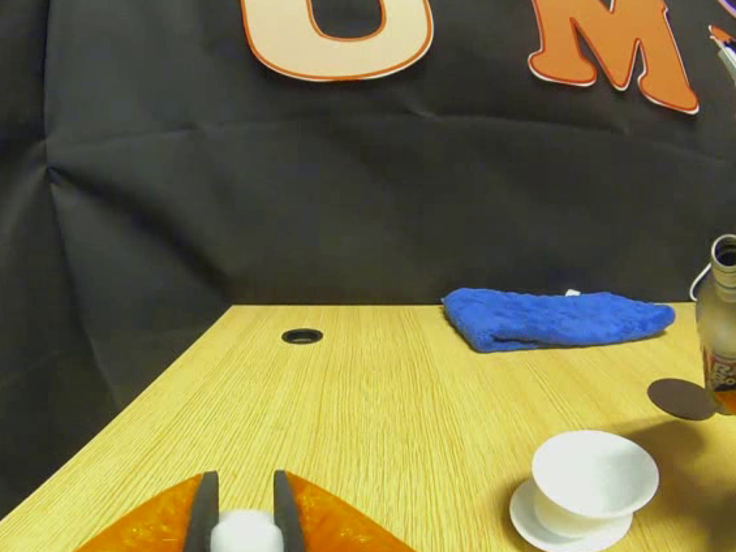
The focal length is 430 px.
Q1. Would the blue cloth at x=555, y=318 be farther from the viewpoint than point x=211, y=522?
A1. Yes.

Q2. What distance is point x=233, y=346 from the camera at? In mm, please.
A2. 536

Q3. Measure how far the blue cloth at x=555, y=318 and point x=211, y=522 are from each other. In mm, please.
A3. 559

